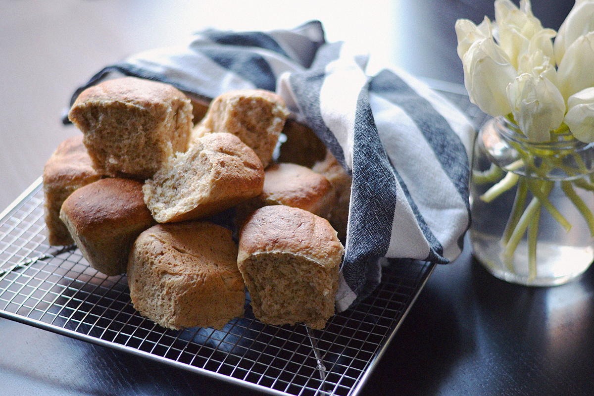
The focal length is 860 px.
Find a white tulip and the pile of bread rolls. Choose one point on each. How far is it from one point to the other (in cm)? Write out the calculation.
White tulip: at (488, 76), depth: about 51.9 cm
Pile of bread rolls: at (178, 198), depth: about 54.5 cm
Difference in the image plane: about 20.5 cm
Depth difference = 54.5 - 51.9 = 2.6 cm
Distance = sqrt(difference in the image plane^2 + depth difference^2) = sqrt(20.5^2 + 2.6^2) = 20.7 cm
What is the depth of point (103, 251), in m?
0.552
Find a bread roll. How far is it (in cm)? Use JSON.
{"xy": [132, 124], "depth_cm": 55.9}
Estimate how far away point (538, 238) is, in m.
0.579
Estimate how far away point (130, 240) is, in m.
0.556
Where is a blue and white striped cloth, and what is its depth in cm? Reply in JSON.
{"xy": [354, 128], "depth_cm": 56.3}
